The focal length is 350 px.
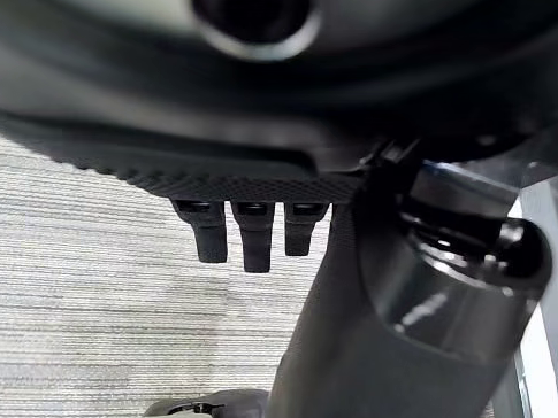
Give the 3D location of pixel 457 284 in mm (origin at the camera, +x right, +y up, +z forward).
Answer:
(32, -14, 60)

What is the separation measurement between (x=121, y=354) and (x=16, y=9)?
554 millimetres

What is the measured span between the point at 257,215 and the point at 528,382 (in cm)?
59.5

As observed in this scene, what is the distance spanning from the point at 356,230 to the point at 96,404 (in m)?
0.56

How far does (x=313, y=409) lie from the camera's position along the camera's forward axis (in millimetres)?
80

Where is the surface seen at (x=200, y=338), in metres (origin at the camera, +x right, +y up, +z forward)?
(-0.121, -0.201, 0.530)

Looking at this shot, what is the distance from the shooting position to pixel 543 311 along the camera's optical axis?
1.724ft

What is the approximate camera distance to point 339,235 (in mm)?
77

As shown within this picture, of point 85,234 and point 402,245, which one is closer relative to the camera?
point 402,245

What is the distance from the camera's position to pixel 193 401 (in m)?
0.49

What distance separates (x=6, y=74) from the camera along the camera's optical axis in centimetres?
5.6

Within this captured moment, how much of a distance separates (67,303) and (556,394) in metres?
0.75

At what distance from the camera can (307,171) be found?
72 millimetres

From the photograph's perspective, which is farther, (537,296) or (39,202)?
(39,202)

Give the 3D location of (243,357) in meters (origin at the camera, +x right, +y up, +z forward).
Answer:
(-0.056, -0.234, 0.531)

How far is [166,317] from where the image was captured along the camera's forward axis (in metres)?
0.53

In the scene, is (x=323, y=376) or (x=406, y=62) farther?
(x=323, y=376)

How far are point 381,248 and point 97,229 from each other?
0.58 metres

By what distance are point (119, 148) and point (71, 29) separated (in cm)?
2.0

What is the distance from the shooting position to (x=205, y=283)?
558 mm

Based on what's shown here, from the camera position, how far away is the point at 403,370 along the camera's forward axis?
6.6cm

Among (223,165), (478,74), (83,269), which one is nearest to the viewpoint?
(478,74)

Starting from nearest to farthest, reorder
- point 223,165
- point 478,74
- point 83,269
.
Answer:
point 478,74, point 223,165, point 83,269
